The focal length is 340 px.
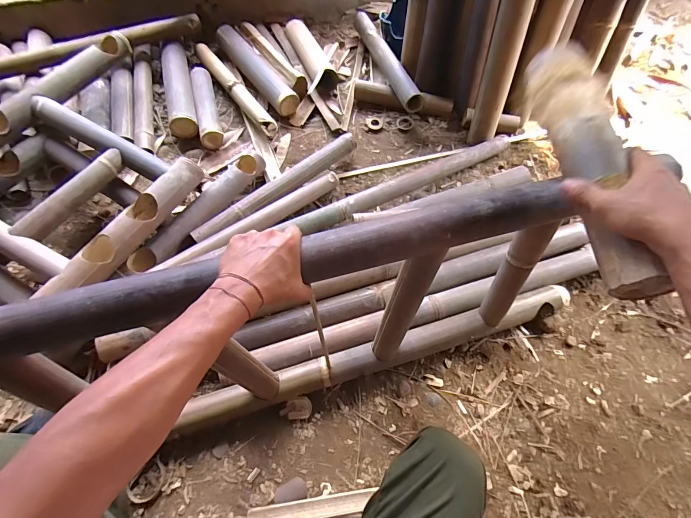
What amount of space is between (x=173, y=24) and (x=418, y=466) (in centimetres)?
145.7

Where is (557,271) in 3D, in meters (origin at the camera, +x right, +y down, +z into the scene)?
(0.513, 0.030, 0.824)

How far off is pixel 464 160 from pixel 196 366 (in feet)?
3.09

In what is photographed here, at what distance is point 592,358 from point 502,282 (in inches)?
14.09

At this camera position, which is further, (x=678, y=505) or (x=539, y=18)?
(x=539, y=18)

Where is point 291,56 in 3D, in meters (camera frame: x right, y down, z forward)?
(-0.204, -0.771, 1.297)

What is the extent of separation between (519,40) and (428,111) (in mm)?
326

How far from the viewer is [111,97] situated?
1101mm

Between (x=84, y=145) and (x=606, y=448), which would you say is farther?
(x=84, y=145)

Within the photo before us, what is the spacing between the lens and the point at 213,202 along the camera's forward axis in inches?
36.45

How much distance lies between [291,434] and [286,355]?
158mm

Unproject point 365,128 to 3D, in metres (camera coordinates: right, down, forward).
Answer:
(0.068, -0.442, 1.154)

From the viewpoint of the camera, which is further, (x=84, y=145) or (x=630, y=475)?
(x=84, y=145)

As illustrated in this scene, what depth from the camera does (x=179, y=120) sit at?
3.398ft

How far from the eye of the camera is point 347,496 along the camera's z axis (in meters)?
0.65

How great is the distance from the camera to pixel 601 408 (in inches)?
29.50

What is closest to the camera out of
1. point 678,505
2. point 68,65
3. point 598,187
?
point 598,187

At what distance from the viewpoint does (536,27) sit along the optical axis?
0.97m

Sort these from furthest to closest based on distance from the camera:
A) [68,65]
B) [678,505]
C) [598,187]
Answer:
[68,65]
[678,505]
[598,187]

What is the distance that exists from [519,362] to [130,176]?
1155 mm

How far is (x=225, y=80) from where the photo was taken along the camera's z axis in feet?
3.74

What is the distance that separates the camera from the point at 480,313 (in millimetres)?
773

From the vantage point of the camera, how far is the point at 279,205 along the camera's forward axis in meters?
0.94
